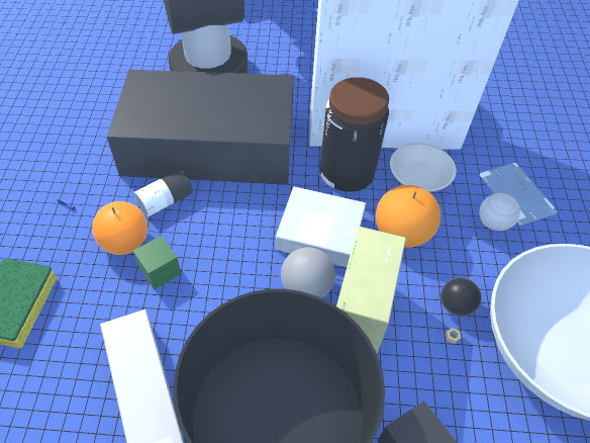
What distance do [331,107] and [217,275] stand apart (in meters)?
0.22

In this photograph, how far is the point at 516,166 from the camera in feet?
2.40

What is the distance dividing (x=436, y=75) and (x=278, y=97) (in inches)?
7.31

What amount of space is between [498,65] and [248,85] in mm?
391

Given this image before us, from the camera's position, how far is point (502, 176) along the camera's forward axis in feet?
2.36

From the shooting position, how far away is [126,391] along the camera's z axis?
0.50 meters

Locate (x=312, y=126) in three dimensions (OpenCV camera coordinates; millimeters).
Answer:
(22, -119, 713)

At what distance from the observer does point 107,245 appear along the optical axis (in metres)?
0.60

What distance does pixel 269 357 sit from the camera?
0.56 metres

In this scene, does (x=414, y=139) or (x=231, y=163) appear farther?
(x=414, y=139)

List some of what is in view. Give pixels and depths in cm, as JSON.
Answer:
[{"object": "pot", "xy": [279, 402], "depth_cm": 53.4}, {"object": "box", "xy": [319, 224], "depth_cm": 63.3}]

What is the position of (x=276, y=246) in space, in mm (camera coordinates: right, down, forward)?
(-22, 28, 636)

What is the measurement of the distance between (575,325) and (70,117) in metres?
0.67

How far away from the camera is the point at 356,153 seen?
636 mm

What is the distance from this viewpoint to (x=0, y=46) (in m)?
0.85

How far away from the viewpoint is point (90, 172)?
0.70 m
